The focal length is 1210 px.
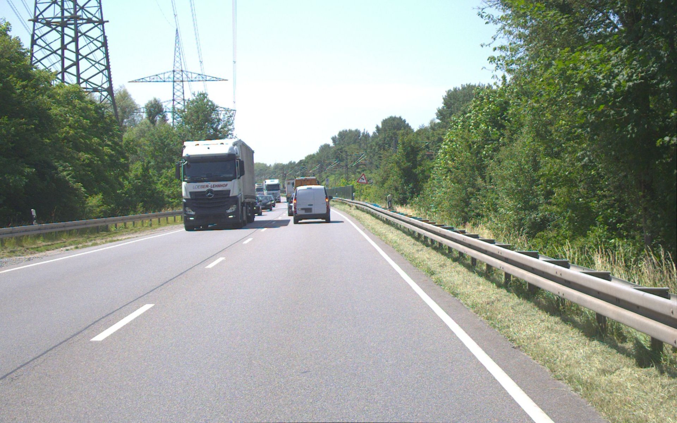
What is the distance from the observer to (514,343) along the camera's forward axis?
1214 centimetres

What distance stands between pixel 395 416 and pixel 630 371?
230cm

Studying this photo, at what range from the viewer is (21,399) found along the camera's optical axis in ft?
28.8

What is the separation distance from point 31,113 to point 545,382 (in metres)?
55.1

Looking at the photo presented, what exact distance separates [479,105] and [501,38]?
17802mm

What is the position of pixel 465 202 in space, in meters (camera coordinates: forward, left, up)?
(40.56, -4.34, 0.15)

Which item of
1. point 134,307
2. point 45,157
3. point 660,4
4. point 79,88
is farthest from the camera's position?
point 79,88

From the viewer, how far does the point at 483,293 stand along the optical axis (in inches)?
661

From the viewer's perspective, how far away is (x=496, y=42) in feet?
85.4

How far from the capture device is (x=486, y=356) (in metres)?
11.2

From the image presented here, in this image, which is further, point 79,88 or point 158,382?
point 79,88

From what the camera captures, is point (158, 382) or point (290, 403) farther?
point (158, 382)

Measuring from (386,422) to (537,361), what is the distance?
10.7ft

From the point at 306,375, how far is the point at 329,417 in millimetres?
1806

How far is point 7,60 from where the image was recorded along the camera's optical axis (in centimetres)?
5673

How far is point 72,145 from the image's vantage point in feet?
205

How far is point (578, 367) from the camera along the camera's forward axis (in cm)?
1008

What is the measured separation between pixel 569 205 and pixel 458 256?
3434mm

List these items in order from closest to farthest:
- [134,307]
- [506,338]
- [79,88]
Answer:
[506,338] < [134,307] < [79,88]

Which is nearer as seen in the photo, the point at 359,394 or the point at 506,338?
the point at 359,394

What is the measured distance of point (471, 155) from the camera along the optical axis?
1612 inches

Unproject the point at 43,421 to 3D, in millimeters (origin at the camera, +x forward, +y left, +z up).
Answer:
(7957, 1928, -1402)

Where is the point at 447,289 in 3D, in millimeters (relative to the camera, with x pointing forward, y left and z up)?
(18406, -1704, -1254)
